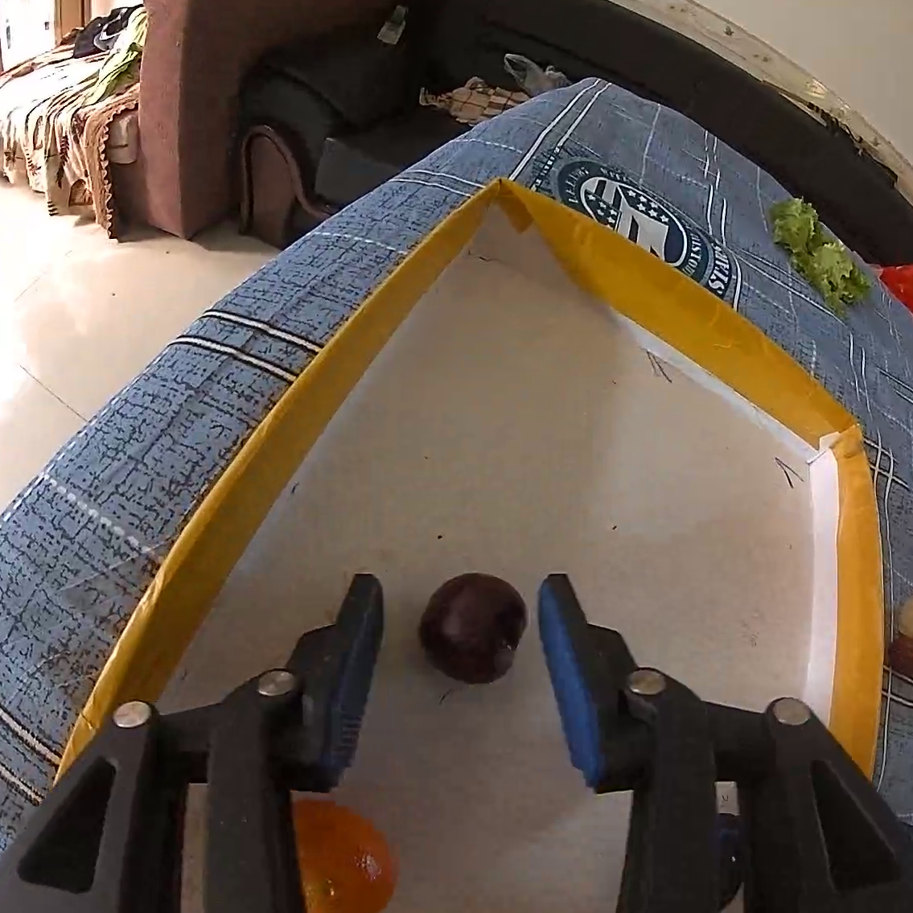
Find the true width of the dark red round fruit at (475, 627). Give it in inches. Round it.
1
Which is nearer to us in this shot, the yellow-edged tray at (674, 304) or the round orange fruit at (342, 867)?
round orange fruit
depth of the dark red round fruit at (475, 627)
Give it in inches. Round it.
5
